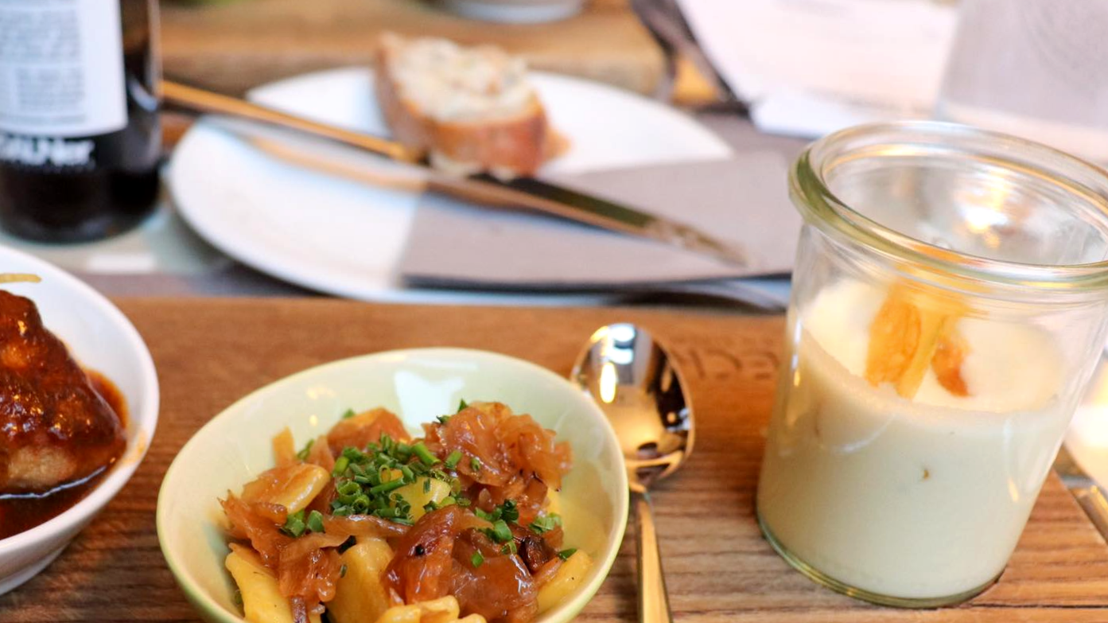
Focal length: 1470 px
Need depth of the gold knife from the camera. I need it in cm.
=> 46.8 cm
